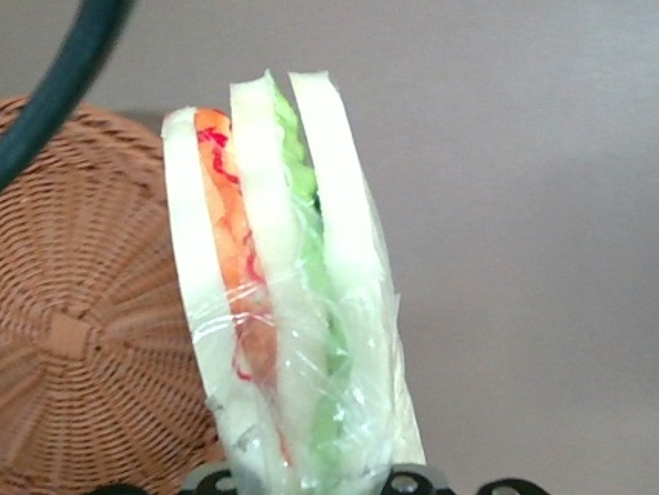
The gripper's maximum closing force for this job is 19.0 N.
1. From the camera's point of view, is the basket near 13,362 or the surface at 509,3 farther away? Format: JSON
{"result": "basket near 13,362"}
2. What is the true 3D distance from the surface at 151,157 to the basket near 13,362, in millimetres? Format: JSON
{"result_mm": 182}
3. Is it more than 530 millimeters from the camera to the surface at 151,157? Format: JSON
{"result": false}
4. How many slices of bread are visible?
Three slices
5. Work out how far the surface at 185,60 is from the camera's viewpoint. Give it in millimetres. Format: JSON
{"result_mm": 380}
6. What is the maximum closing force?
The maximum closing force is 19.0 N.
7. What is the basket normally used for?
Holding or carrying things
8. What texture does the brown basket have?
Woven
